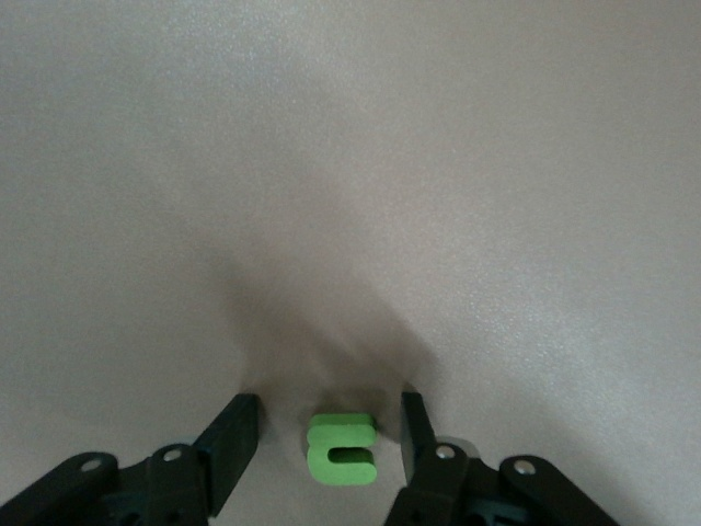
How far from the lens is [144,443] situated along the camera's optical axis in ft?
0.497

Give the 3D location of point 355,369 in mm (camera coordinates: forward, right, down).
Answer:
(151, 1, 36)

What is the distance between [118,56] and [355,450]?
0.155m

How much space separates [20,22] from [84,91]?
0.027 meters

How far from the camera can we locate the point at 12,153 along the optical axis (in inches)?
5.40

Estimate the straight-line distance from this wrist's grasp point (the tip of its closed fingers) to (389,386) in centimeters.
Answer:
3.3

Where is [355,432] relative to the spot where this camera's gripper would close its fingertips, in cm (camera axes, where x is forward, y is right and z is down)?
(-1.8, 1.1, -0.5)

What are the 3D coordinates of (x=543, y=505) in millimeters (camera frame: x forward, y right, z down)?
(92, 42, 52)

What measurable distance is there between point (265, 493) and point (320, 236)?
3.83 inches

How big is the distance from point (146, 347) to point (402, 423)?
93 millimetres

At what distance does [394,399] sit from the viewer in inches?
6.01

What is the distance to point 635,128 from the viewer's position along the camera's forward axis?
5.56 inches

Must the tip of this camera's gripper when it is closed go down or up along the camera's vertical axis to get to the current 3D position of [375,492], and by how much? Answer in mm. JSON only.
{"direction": "down", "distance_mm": 21}

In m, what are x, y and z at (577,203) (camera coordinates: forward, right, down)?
(0.144, 0.077, -0.022)

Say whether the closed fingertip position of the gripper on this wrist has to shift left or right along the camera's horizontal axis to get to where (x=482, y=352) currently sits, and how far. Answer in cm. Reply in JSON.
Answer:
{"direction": "right", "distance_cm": 5.6}

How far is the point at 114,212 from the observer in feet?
0.462

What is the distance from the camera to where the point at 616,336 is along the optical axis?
5.96 inches

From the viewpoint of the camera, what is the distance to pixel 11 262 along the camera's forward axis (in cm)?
14.2

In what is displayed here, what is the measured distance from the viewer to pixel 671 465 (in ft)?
0.522

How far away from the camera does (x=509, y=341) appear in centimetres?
15.1

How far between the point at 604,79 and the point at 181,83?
13.8cm

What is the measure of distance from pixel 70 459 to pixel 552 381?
0.501 ft
